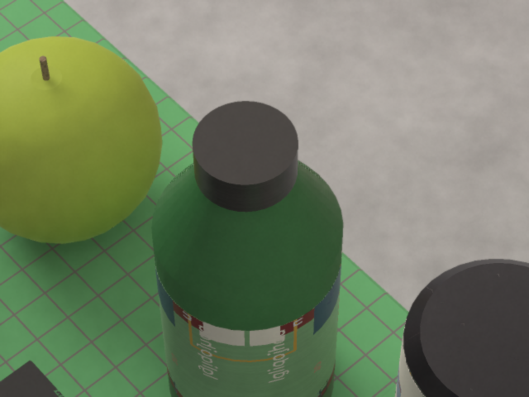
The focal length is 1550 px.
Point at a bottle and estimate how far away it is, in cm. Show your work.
Position in the image: (248, 262)
Edges: (153, 248), (341, 248)
Size in pixels = 341 - 153 = 188 px
Real size: about 5.7 cm
Depth = focal length * real size / size in pixels = 1550 * 5.7 / 188 = 47.0 cm
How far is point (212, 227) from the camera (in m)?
0.446
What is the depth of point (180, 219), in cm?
45.5
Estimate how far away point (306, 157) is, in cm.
138.6
